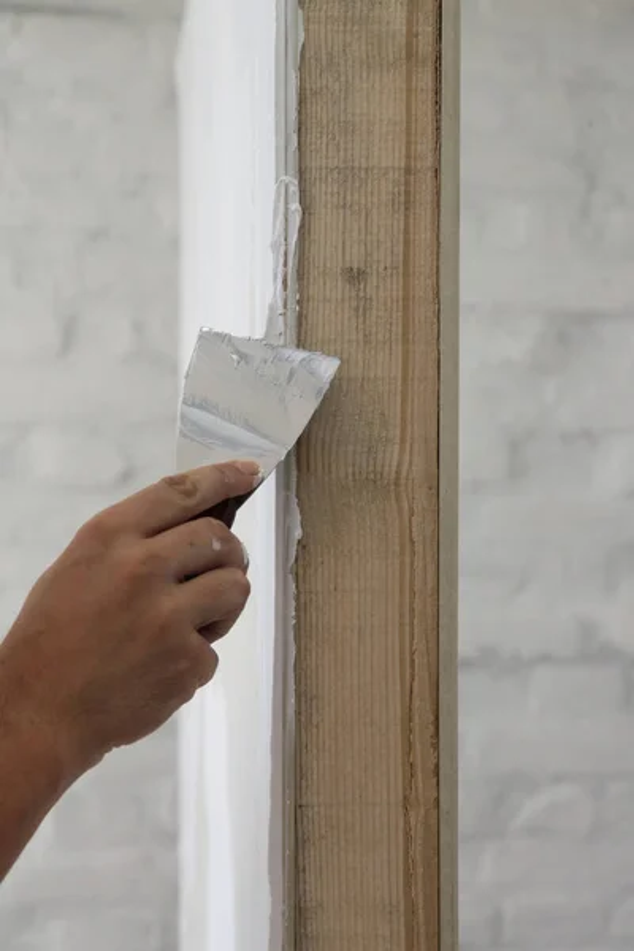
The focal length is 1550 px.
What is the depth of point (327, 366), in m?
0.76
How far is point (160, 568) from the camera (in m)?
0.74
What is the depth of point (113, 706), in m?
0.74
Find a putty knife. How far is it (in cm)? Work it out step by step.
Location: (248, 403)
Endpoints: (181, 469), (298, 351)
Size in the image = sqrt((298 - 181)**2 + (469 - 351)**2) = 166 px
True size ~ 8.3 cm
Distance = focal length * true size / size in the image = 1550 * 8.3 / 166 = 77.5 cm
